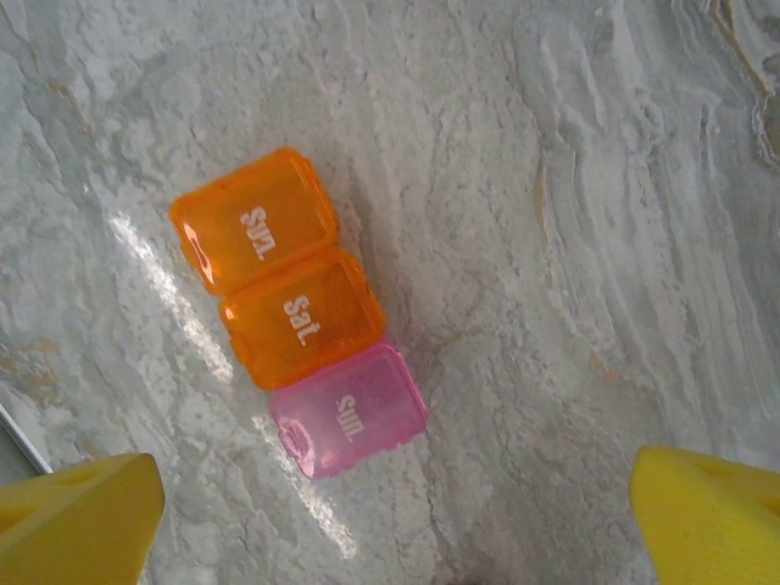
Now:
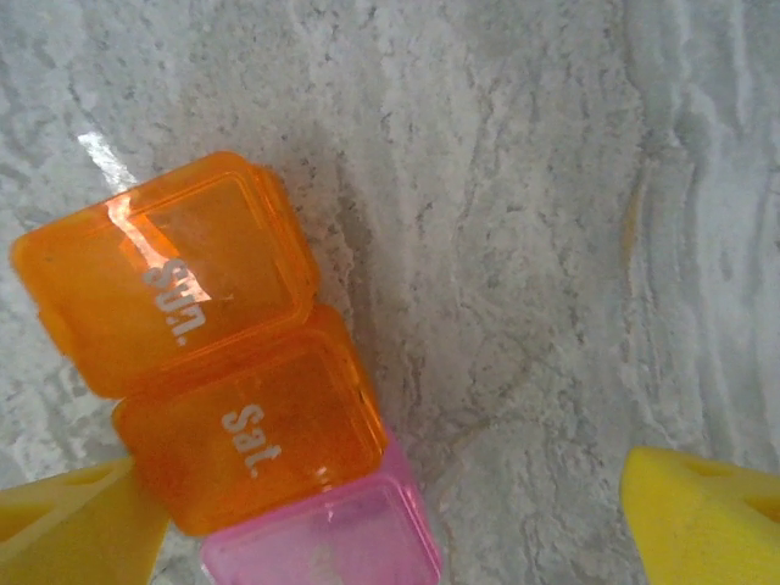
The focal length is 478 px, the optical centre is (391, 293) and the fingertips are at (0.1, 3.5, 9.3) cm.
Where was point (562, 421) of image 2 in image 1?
[512, 333]
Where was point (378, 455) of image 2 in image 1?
[380, 331]
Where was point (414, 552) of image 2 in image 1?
[408, 400]
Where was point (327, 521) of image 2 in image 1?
[350, 377]
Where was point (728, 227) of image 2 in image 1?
[605, 191]
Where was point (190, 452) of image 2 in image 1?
[264, 329]
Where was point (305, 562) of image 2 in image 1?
[338, 408]
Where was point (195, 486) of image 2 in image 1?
[267, 353]
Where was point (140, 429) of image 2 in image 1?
[234, 315]
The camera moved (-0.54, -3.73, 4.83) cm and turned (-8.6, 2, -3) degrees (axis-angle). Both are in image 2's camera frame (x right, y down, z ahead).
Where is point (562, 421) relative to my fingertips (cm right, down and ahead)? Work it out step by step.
In image 1: (512, 333)
Lens distortion: small
Corrected for the turn = (512, 333) rotated by (8.6, -2, 3) degrees = (494, 267)
Parallax in y = 267 − 421 = -154 px
Pixels from centre = 267 − 293 = -26 px
Depth = (focal length × move down − pixels from centre × move ahead) ÷ parallax = (478 × (-3.73) − (-26) × 4.83) ÷ (-154) = (-1782.94 − (-125.58)) ÷ (-154) = -1657.36 ÷ (-154) = 10.8 cm
Right of the camera = (x − centre x) × depth ÷ focal length = (562 − 391) × 10.8 ÷ 478 = 3.9 cm
Down from the camera = (y − centre y) × depth ÷ focal length = (421 − 293) × 10.8 ÷ 478 = 2.9 cm
From the fingertips = (right, down, depth) − fingertips = (3.9, 2.9, 10.8) − (0.1, 3.5, 9.3) = (3.8, -0.6, 1.5) cm
If I closed now, would that point be between the fingertips? maybe
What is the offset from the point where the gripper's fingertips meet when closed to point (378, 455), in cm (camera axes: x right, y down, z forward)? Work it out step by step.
In image 1: (380, 331)
Lens distortion: small
Corrected for the turn = (380, 331) rotated by (8.6, -2, 3) degrees = (363, 258)
Parallax in y = 258 − 455 = -197 px
Pixels from centre = 258 − 293 = -35 px
Depth = (focal length × move down − pixels from centre × move ahead) ÷ parallax = (478 × (-3.73) − (-35) × 4.83) ÷ (-197) = (-1782.94 − (-169.05)) ÷ (-197) = -1613.89 ÷ (-197) = 8.2 cm
Right of the camera = (x − centre x) × depth ÷ focal length = (378 − 391) × 8.2 ÷ 478 = -0.2 cm
Down from the camera = (y − centre y) × depth ÷ focal length = (455 − 293) × 8.2 ÷ 478 = 2.8 cm
From the fingertips = (right, down, depth) − fingertips = (-0.2, 2.8, 8.2) − (0.1, 3.5, 9.3) = (-0.3, -0.7, -1.1) cm
If I closed now, would that point be between the fingertips? maybe
